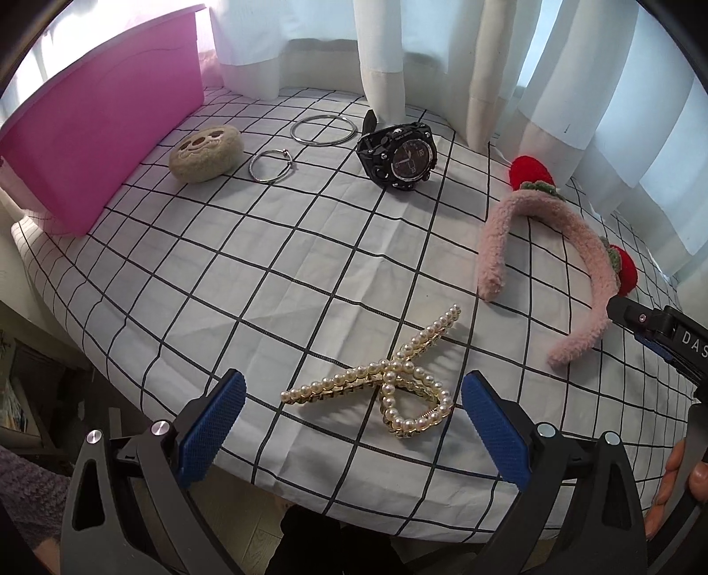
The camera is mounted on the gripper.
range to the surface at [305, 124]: 10.6 inches
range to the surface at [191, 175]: 7.7 inches
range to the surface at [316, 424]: 5.4 inches
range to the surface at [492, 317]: 6.8 inches
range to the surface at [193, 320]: 6.3 inches
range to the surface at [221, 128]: 8.0 inches
